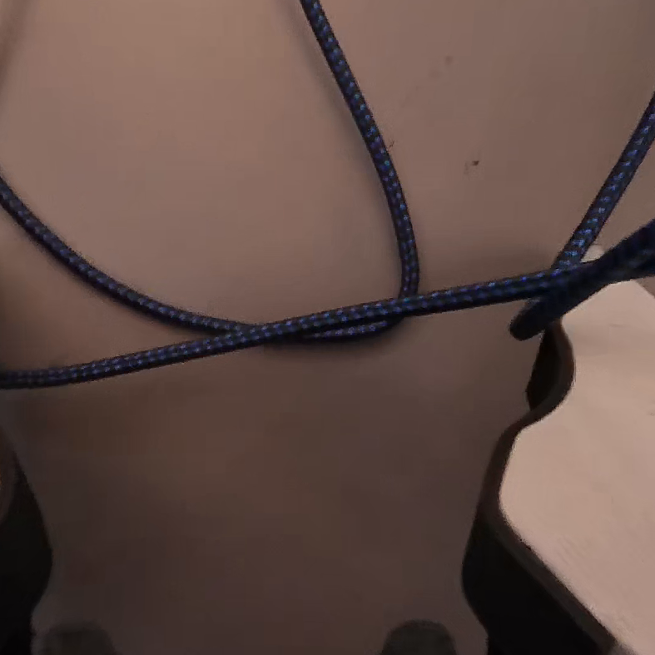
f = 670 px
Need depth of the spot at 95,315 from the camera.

Approx. 13.6 centimeters.

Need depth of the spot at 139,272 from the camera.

Approx. 13.6 centimeters.

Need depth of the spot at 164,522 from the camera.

Approx. 14.3 centimeters.

